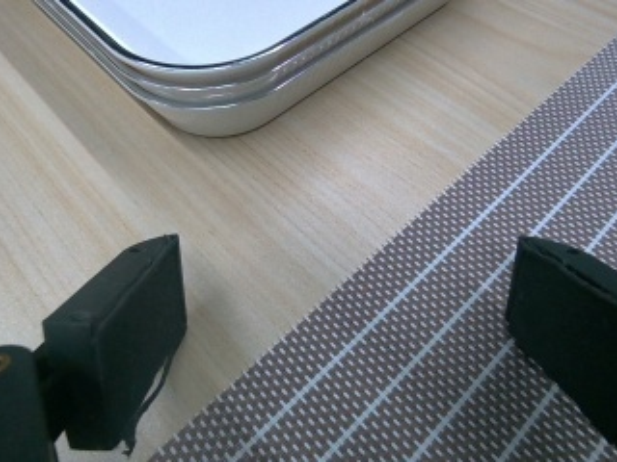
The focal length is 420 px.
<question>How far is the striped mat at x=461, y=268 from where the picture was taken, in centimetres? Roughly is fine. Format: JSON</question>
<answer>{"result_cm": 11}</answer>
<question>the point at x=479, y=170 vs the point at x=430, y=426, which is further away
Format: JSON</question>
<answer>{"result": "point at x=479, y=170"}</answer>
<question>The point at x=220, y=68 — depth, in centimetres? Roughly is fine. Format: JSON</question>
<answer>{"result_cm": 10}</answer>
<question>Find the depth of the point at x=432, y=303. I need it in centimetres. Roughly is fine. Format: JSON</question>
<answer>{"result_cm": 10}</answer>
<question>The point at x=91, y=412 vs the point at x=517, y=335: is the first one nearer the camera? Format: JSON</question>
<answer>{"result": true}</answer>
